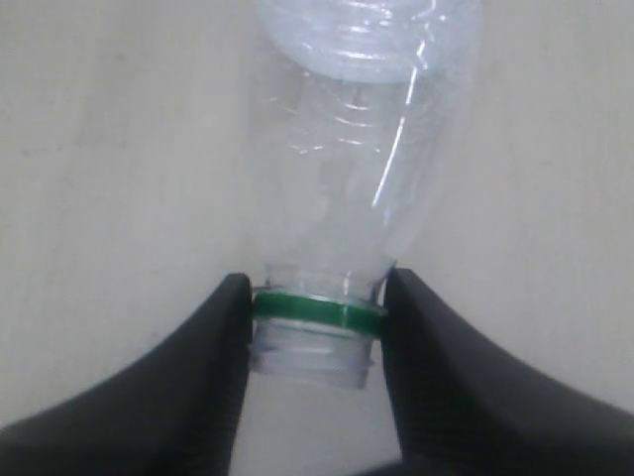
camera range to the point at [566, 211]: 0.165m.
depth order the point at [122, 58] vs the point at [553, 288] - farther: The point at [122, 58].
line length the point at [200, 425] to the point at [496, 375]: 0.046m.
